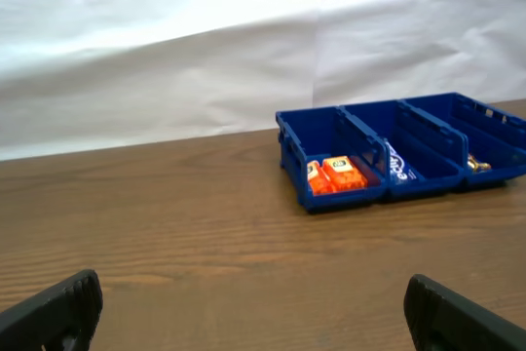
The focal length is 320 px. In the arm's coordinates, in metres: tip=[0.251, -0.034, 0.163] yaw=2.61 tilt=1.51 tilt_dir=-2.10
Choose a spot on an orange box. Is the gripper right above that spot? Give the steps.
Orange box: pixel (347, 178)
Going straight down, the gripper lands: below the image
Gap right in the image ≈ 0.103 m
Gap up in the image ≈ 0.284 m
Image right, in the arm's axes = (cos(yaw), sin(yaw)) = (cos(2.61), sin(2.61)) = (-0.862, 0.507)
Image up, in the arm's axes = (-sin(yaw), cos(yaw)) = (-0.507, -0.862)
Move = gap right × image right + gap up × image up = 0.103 × (-0.862, 0.507) + 0.284 × (-0.507, -0.862) = (-0.233, -0.193) m
Goal = tip + move = (0.251, -0.034) + (-0.233, -0.193) = (0.018, -0.227) m
Length of the move = √((-0.233)² + (-0.193)²) = 0.303 m
Lined up (within 0.02 m)? 0.303 ≥ 0.02, so no
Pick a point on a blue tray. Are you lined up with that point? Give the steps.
Blue tray: pixel (435, 127)
Going straight down, the gripper lands: below the image
Gap right in the image ≈ 0.224 m
Gap up in the image ≈ 0.337 m
Image right, in the arm's axes = (cos(yaw), sin(yaw)) = (cos(2.61), sin(2.61)) = (-0.862, 0.507)
Image up, in the arm's axes = (-sin(yaw), cos(yaw)) = (-0.507, -0.862)
Move = gap right × image right + gap up × image up = 0.224 × (-0.862, 0.507) + 0.337 × (-0.507, -0.862) = (-0.364, -0.177) m
Goal = tip + move = (0.251, -0.034) + (-0.364, -0.177) = (-0.113, -0.211) m
Length of the move = √((-0.364)² + (-0.177)²) = 0.405 m
Lined up (within 0.02 m)? 0.405 ≥ 0.02, so no
